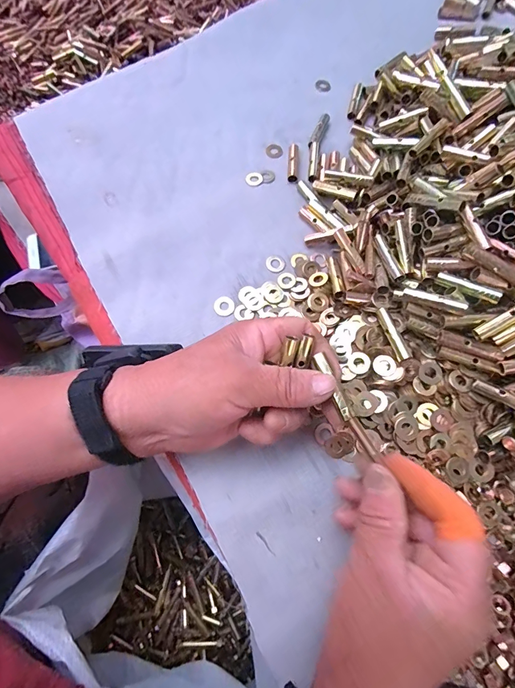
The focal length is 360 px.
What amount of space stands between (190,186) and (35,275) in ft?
0.614

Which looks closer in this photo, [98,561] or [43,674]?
[43,674]

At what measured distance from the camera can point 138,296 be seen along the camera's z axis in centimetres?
30.7

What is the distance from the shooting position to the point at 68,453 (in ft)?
0.740

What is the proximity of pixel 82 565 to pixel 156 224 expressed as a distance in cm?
33.1

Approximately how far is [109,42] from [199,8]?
175 millimetres

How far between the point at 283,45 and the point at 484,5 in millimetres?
270

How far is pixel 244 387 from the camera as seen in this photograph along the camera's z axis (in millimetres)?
202

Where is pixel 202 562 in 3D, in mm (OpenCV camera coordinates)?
(-76, 303, 505)

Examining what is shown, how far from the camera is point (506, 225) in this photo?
0.851 feet

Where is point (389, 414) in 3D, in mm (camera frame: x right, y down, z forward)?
(98, 52, 269)

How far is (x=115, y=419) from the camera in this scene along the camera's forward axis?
209 mm

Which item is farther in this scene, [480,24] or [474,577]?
[480,24]

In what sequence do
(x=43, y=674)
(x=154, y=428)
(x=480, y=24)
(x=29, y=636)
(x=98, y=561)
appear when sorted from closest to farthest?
(x=154, y=428)
(x=43, y=674)
(x=29, y=636)
(x=98, y=561)
(x=480, y=24)

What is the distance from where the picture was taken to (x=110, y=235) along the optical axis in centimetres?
32.0

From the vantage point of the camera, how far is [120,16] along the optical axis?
0.621 m

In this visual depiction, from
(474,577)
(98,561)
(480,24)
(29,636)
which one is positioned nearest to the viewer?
(474,577)

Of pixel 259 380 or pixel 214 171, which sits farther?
pixel 214 171

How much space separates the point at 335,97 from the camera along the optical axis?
1.307 ft

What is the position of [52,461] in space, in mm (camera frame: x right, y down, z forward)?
(-128, 73, 228)

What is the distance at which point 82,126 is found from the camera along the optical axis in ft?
1.167

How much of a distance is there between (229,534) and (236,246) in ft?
0.764

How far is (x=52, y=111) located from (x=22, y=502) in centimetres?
36.6
